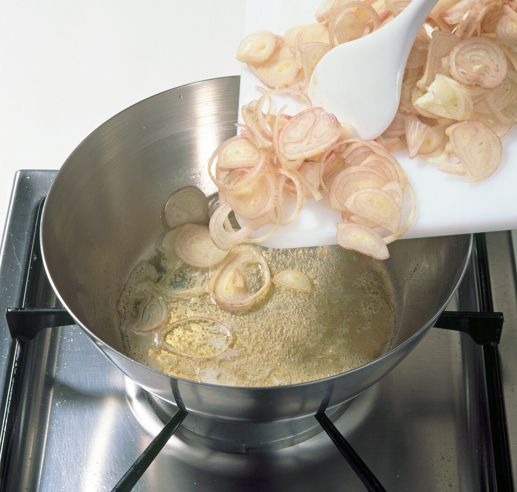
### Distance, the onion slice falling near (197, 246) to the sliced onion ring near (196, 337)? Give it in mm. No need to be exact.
The vector from the onion slice falling near (197, 246) to the sliced onion ring near (196, 337) has a length of 62 mm.

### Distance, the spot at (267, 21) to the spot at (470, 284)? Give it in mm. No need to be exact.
The vector from the spot at (267, 21) to the spot at (470, 284) has a length of 180 mm.

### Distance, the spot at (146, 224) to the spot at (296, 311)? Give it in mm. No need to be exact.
The vector from the spot at (146, 224) to the spot at (296, 311) has a length of 106 mm.

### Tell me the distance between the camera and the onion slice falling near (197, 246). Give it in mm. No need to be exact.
From the viewpoint of this photo, the onion slice falling near (197, 246) is 473 mm away.

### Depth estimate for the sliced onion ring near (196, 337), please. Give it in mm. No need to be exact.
Measured from the camera, the sliced onion ring near (196, 337) is 435 mm away.

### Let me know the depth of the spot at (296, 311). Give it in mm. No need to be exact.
Seen from the camera, the spot at (296, 311) lies at a depth of 444 mm.

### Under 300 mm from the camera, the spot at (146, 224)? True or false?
false

